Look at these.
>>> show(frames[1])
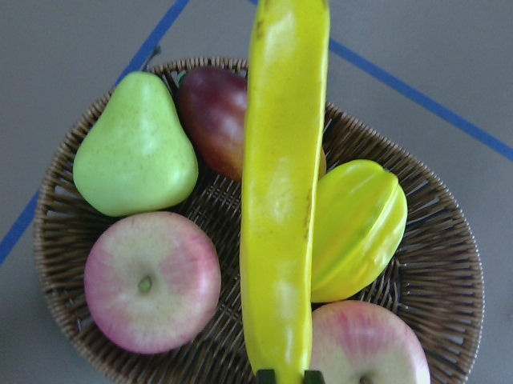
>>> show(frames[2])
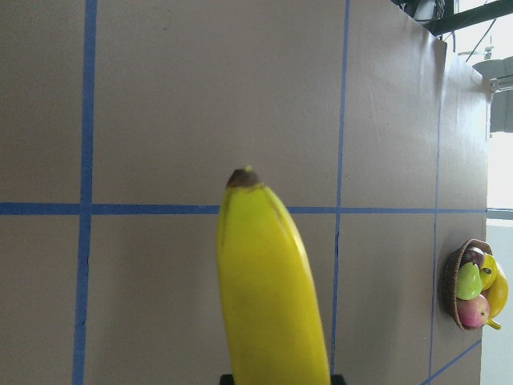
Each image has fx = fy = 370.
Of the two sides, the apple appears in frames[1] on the left.
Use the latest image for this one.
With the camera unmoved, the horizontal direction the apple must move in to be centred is left.
